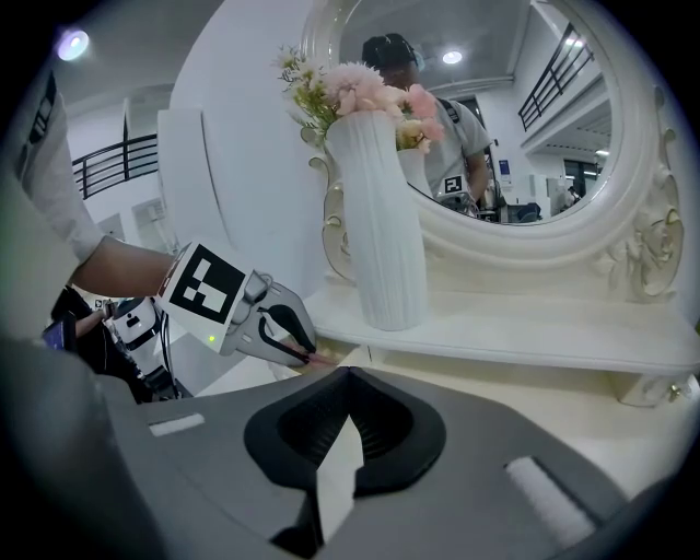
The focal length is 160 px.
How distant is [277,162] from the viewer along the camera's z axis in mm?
363

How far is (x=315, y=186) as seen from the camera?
336 mm

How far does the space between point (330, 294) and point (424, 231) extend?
0.700ft

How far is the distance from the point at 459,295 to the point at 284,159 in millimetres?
488

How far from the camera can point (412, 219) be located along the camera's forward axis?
16.2cm

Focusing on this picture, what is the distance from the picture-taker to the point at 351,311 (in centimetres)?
26.4

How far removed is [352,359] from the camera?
218 millimetres

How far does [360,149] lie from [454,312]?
22.2 centimetres

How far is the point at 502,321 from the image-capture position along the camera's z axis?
0.153 metres

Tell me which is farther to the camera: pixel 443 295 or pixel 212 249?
pixel 443 295

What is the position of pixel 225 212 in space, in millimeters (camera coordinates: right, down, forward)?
(-601, -341, 648)

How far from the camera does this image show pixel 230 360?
2.457 feet

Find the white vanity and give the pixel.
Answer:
(525, 329)

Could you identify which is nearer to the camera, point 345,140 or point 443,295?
point 345,140

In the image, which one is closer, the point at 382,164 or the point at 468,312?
the point at 382,164

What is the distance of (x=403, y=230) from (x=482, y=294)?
0.543 feet

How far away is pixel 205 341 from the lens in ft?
0.363

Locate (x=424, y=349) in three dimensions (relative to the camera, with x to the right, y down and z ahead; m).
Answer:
(0.081, 0.072, 0.164)
